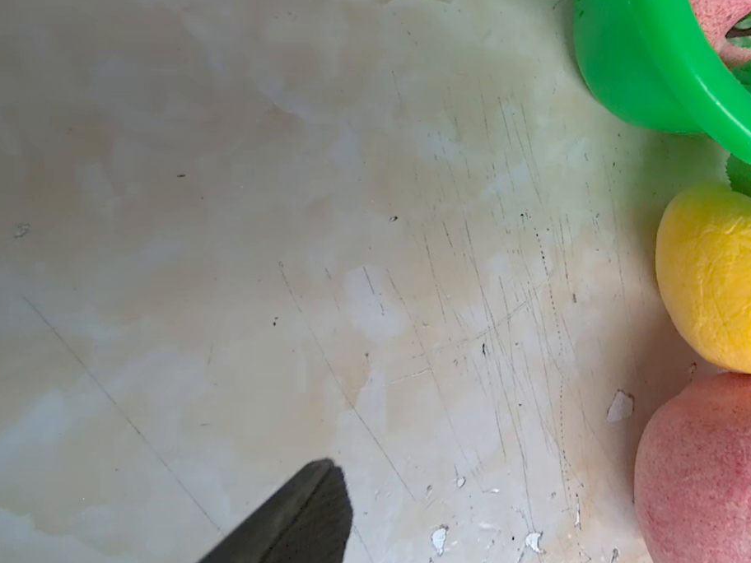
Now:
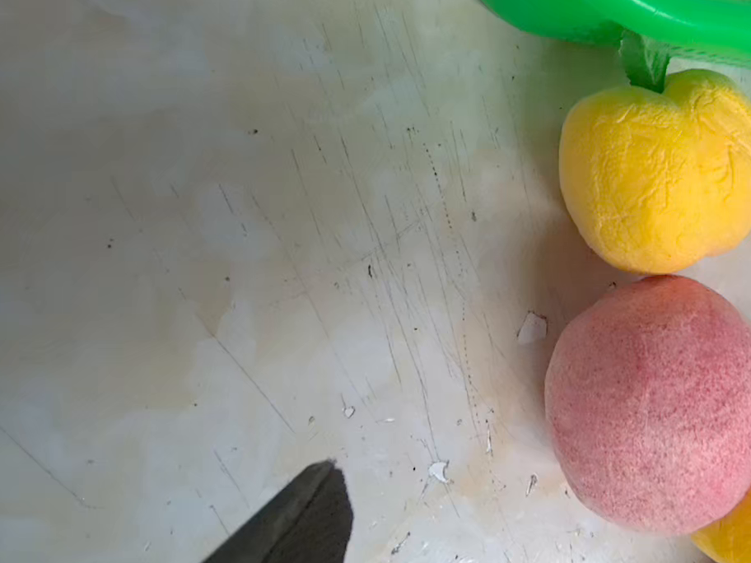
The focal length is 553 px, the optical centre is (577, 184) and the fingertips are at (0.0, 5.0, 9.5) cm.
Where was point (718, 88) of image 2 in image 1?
out of view
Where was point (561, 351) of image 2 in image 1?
[654, 439]
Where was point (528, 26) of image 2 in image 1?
[633, 120]
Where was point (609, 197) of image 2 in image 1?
[713, 302]
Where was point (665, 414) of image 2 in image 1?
out of view
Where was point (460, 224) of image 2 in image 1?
[562, 305]
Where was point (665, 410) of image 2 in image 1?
out of view
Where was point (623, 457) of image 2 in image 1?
[719, 557]
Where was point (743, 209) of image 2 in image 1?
out of view
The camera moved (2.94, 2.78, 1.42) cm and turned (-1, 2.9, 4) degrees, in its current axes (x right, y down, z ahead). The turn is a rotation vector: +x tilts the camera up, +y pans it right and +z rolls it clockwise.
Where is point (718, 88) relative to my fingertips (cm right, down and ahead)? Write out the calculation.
Same point in image 1: out of view, so can't triangulate
Depth by eye ≈ 18.6 cm
Right of the camera ≈ 4.7 cm
Down from the camera ≈ -3.0 cm
Offset = (right, down, depth) - fingertips = (4.7, -3.0, 18.6) - (0.0, 5.0, 9.5) = (4.7, -8.0, 9.1) cm
Would the fingertips close on that exact spot? no
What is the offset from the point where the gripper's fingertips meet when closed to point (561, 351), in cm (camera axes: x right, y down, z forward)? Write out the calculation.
Same point in image 1: (654, 439)
Lens distortion: small
Without the rotation = (654, 439) rotated by (1, -2.9, -4) degrees = (642, 421)
Parallax in x = 642 - 561 = 81 px
Pixels from centre = 642 - 577 = 65 px
Depth = (focal length · move right - pixels from centre · move ahead) / parallax = (553 · 2.94 - 65 · 1.42) / 81 = (1625.82 - 92.3) / 81 = 1533.52 / 81 = 18.9 cm
Right of the camera ≈ -0.6 cm
Down from the camera ≈ 5.4 cm
Offset = (right, down, depth) - fingertips = (-0.6, 5.4, 18.9) - (0.0, 5.0, 9.5) = (-0.6, 0.4, 9.4) cm
Would the fingertips close on that exact spot? no
